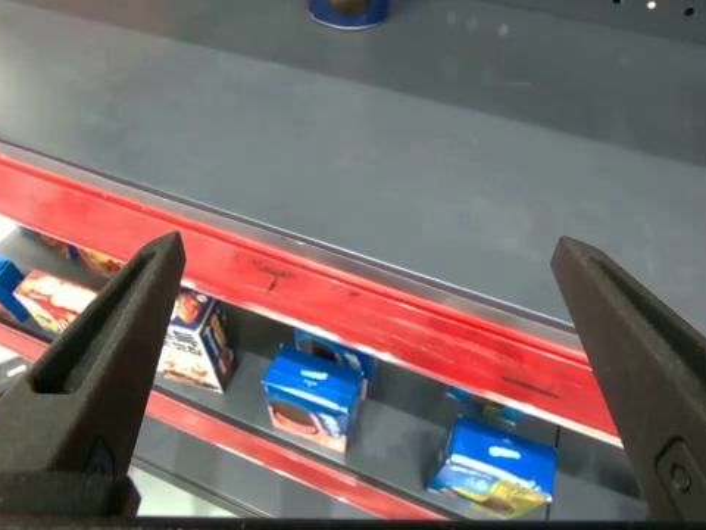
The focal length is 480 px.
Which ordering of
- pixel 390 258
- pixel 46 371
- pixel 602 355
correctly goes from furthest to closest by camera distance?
1. pixel 390 258
2. pixel 602 355
3. pixel 46 371

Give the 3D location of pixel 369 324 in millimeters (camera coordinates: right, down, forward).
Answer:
(9, 31, 248)

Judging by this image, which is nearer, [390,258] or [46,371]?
[46,371]

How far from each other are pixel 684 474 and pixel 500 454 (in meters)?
0.401

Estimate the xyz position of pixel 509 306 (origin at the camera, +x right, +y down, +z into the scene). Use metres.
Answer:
(0.068, 0.018, 0.212)

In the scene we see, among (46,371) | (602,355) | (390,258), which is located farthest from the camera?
(390,258)

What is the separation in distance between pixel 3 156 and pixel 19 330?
463 mm

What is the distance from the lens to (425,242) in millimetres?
230

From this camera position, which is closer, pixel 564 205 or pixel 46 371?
pixel 46 371

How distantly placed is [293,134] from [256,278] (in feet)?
0.282

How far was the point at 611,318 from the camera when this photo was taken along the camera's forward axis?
10.0cm

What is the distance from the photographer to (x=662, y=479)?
0.274ft

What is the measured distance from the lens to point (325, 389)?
479 millimetres

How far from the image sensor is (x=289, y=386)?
47.9 cm

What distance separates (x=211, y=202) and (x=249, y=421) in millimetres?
377

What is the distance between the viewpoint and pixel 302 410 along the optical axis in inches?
19.60

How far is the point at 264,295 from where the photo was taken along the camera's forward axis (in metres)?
0.264

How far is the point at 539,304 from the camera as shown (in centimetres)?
21.2

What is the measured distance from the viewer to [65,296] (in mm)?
577

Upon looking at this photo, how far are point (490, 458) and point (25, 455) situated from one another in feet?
1.453

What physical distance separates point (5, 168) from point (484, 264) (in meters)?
0.281

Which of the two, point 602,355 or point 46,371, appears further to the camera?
point 602,355

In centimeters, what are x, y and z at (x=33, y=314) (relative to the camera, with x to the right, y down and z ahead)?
(-42.0, 6.5, 61.5)
